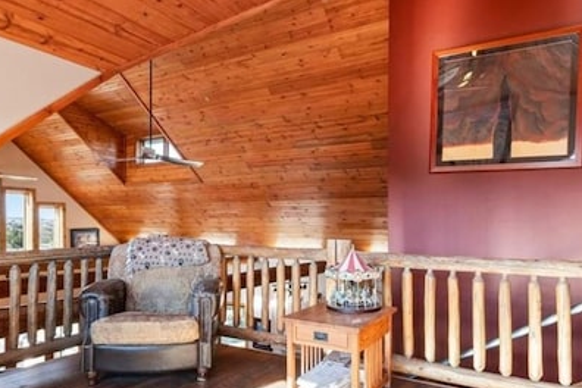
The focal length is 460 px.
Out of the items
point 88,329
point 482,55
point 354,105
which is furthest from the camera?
point 354,105

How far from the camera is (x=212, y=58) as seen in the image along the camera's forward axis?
217 inches

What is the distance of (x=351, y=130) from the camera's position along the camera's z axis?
18.6 ft

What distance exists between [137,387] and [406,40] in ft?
11.4

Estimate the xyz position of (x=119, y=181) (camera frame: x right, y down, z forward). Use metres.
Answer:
(-3.09, -0.21, 8.25)

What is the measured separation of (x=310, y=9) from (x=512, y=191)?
8.60 feet

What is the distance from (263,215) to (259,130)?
184 centimetres

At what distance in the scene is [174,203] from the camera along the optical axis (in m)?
8.21

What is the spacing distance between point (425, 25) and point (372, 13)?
0.74m

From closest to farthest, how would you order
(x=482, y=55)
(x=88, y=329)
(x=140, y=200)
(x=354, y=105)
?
(x=88, y=329)
(x=482, y=55)
(x=354, y=105)
(x=140, y=200)

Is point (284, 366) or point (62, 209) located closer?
point (284, 366)

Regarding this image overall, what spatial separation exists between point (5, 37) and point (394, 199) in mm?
3222

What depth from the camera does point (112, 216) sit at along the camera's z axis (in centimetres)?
945

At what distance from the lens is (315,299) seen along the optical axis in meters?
3.45

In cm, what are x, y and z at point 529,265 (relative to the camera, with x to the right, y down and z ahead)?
(139, 42, 265)

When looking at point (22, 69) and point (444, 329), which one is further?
point (444, 329)

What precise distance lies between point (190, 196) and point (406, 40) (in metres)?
4.87

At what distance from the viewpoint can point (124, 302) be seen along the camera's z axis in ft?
11.3

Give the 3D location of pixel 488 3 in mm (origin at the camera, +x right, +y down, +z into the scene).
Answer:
(1567, -1503, 3721)

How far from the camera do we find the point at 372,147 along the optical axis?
5.74 metres

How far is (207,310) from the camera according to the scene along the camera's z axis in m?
3.11

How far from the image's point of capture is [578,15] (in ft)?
11.2

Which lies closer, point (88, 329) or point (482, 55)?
point (88, 329)
